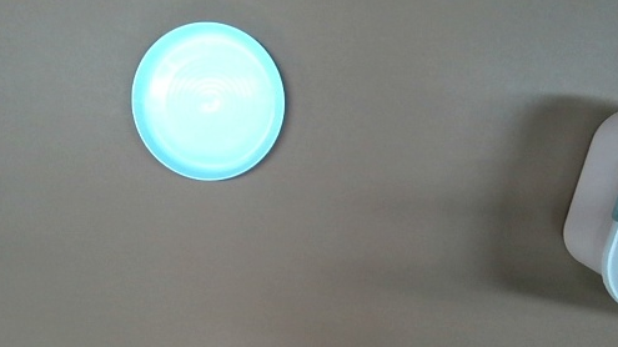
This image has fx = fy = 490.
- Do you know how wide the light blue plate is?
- Approx. 183 millimetres
